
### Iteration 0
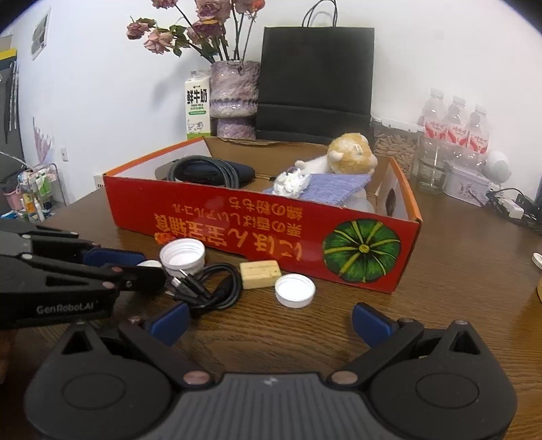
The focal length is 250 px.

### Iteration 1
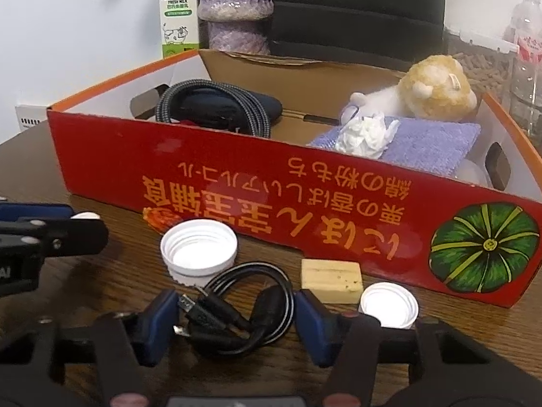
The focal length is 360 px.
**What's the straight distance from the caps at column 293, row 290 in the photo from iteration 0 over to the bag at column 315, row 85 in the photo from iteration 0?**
0.464 m

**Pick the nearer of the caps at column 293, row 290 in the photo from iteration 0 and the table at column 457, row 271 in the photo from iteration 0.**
the caps

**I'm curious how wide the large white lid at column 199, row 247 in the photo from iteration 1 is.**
0.042 m

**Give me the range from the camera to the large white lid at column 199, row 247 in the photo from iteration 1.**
0.197 m

